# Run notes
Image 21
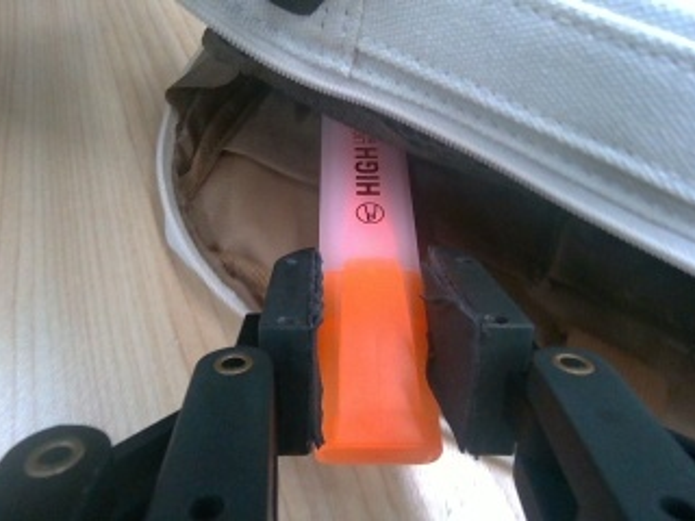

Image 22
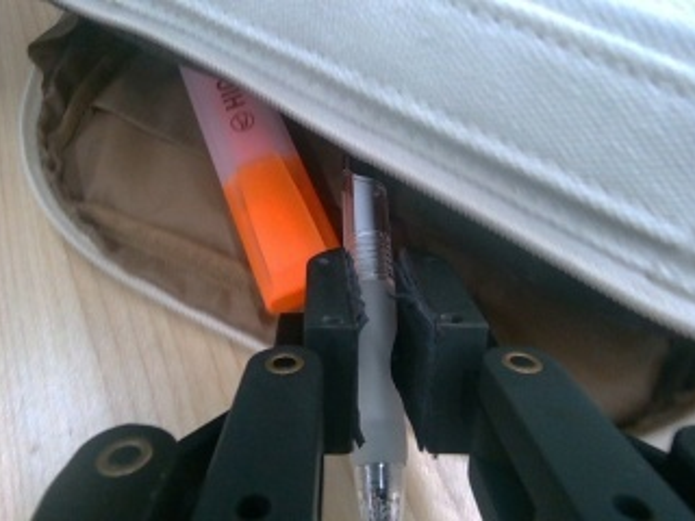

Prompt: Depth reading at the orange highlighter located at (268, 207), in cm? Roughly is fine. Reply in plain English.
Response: Around 12 centimetres.

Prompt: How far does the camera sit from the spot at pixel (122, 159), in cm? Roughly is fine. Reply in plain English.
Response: 16 centimetres.

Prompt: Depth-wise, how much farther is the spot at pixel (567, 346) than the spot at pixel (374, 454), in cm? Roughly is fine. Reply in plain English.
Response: Looks like 5 centimetres.

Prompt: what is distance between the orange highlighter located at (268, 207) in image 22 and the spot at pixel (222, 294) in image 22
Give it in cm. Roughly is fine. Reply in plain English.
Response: Approximately 4 centimetres.

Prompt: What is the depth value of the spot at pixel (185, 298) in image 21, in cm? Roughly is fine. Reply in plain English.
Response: The spot at pixel (185, 298) in image 21 sits about 14 centimetres away.

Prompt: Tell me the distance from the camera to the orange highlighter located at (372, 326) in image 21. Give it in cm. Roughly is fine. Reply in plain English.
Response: I'd estimate 8 centimetres.

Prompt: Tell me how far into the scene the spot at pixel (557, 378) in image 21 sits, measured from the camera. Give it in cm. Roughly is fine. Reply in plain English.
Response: Depth: 6 centimetres.

